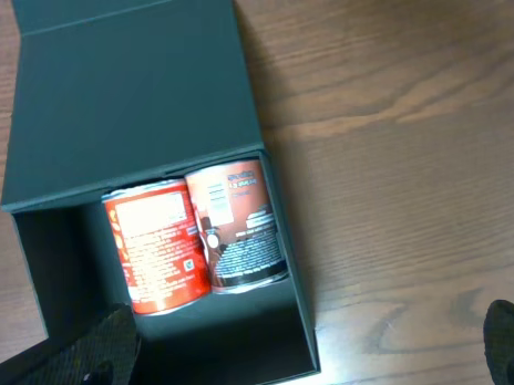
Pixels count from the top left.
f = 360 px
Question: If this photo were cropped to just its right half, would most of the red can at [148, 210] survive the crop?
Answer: No.

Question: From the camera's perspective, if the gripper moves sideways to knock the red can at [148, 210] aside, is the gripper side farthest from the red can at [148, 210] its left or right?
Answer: Right.

